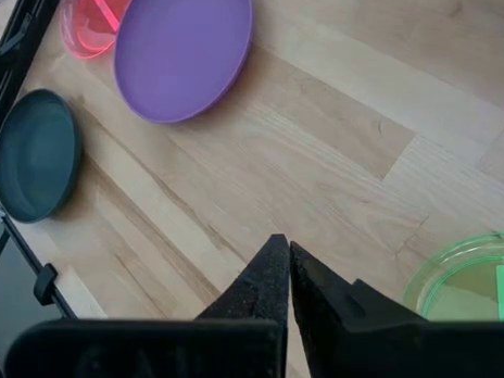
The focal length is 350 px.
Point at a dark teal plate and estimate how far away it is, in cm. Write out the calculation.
Location: (37, 150)
Endpoints: (24, 222), (50, 91)
Span in pixels = √((50 − 24)² + (222 − 91)²) = 134 px
Physical span ≈ 19.2 cm
Depth = focal length × physical span / span in pixels = 350 × 19.2 / 134 = 50.1 cm
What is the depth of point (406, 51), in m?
0.302
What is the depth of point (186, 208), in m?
0.399
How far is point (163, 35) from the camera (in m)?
0.422
